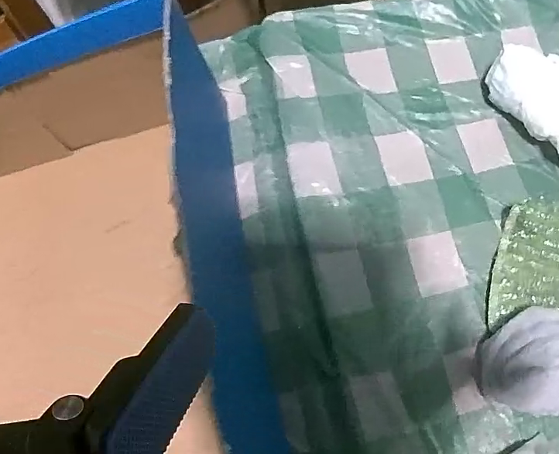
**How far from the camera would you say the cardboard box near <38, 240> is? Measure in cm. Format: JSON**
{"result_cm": 31.7}

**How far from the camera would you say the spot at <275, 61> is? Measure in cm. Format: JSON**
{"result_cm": 30.5}

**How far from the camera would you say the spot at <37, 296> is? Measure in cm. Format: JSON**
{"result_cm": 30.4}

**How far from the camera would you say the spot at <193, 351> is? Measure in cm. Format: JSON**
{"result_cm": 10.6}

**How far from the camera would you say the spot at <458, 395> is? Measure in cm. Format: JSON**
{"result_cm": 23.3}

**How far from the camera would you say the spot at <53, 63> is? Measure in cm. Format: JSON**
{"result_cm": 24.3}

